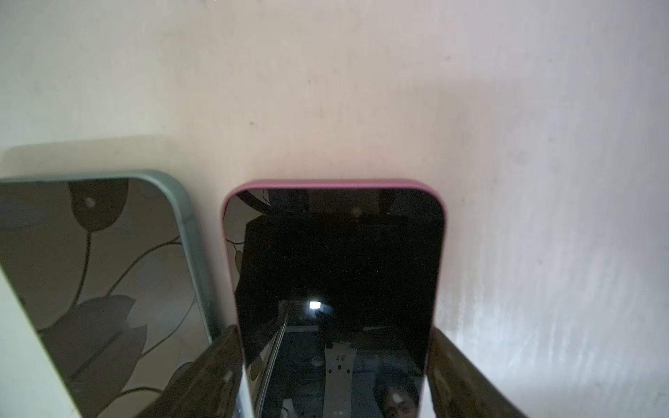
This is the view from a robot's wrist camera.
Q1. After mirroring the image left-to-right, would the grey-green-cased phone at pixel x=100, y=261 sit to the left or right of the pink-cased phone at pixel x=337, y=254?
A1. right

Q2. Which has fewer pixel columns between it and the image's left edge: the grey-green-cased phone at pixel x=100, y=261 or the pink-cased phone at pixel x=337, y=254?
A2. the grey-green-cased phone

